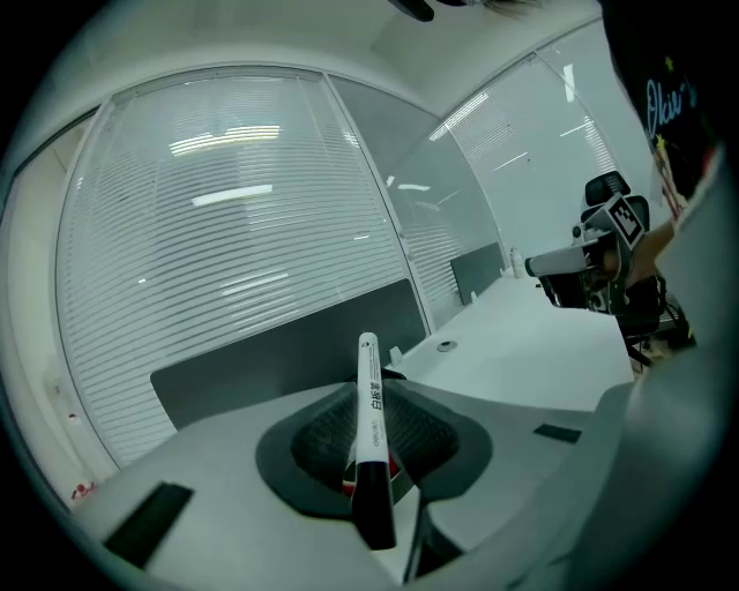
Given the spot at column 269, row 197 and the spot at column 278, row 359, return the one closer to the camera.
spot at column 278, row 359
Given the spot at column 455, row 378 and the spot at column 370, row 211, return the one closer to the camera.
spot at column 455, row 378
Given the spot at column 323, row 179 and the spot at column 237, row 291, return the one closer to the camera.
spot at column 237, row 291
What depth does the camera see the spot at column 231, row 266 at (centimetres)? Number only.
37.6
